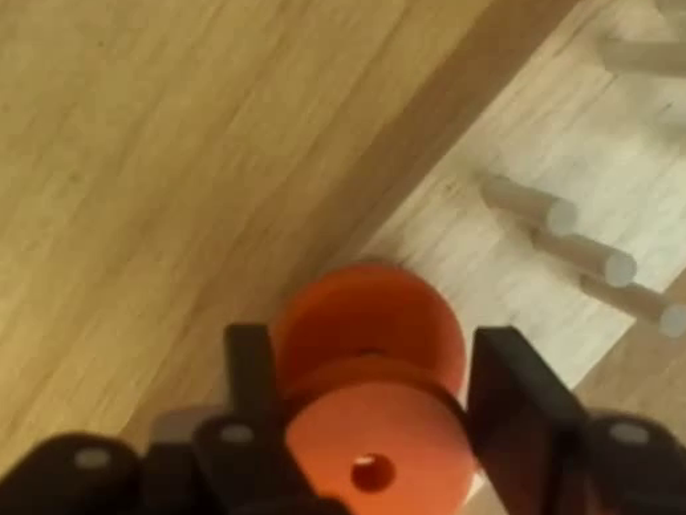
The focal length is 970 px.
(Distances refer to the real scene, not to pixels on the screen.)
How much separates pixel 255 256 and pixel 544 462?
7.6 centimetres

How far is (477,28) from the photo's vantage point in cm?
19.6

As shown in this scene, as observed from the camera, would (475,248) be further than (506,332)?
Yes

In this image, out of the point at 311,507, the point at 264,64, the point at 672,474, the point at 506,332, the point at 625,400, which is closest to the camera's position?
the point at 311,507

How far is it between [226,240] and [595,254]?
6.8cm

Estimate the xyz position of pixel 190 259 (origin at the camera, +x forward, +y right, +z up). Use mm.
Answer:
(191, -30, 0)

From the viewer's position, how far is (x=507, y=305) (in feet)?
0.660

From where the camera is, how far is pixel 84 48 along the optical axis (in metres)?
0.177

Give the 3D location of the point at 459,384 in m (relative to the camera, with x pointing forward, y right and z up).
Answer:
(0.186, 0.021, -0.024)

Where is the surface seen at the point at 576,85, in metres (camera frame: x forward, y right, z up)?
(0.194, 0.043, 0.032)

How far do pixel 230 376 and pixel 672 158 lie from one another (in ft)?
0.343

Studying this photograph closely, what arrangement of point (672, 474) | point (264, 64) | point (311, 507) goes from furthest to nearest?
1. point (264, 64)
2. point (672, 474)
3. point (311, 507)

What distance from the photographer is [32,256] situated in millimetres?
183

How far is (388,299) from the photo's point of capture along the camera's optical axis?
0.612ft

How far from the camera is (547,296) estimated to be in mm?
203

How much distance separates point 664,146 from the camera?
201 mm

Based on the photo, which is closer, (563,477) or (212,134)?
(563,477)

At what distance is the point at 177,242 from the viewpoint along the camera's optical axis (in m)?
0.189

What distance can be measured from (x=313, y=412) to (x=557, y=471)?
0.133 feet

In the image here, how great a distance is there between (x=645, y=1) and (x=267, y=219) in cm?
8.2

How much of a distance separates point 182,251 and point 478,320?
6.1 centimetres

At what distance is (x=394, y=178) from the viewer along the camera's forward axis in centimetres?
19.9

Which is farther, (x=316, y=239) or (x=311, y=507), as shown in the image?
(x=316, y=239)
